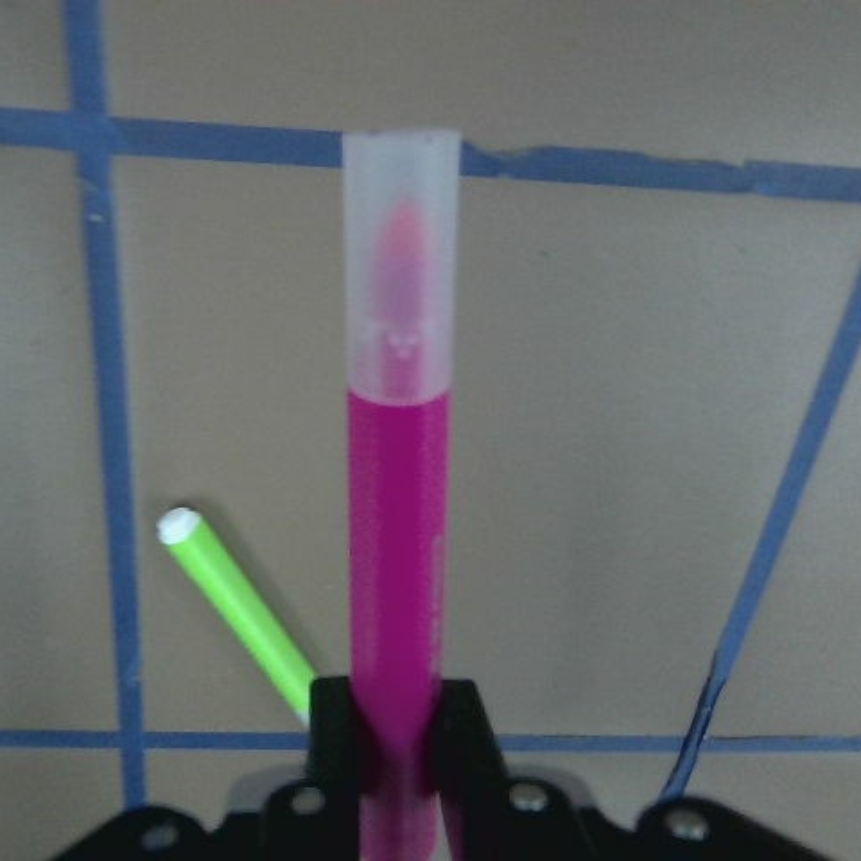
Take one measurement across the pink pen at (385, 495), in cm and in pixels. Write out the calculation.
Actual size ≈ 1.4 cm
Edges: (350, 495), (445, 495)
Apparent size = 445 − 350 = 95 px
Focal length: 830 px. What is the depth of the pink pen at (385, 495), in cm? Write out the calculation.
Depth = focal length × actual size ÷ apparent size = 830 × 1.4 ÷ 95 = 12.2 cm
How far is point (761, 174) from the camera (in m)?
0.24
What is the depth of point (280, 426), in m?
0.28
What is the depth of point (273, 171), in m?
0.24
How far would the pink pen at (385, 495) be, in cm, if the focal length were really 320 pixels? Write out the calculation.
Depth = focal length × actual size ÷ apparent size = 320 × 1.4 ÷ 95 = 4.7 cm
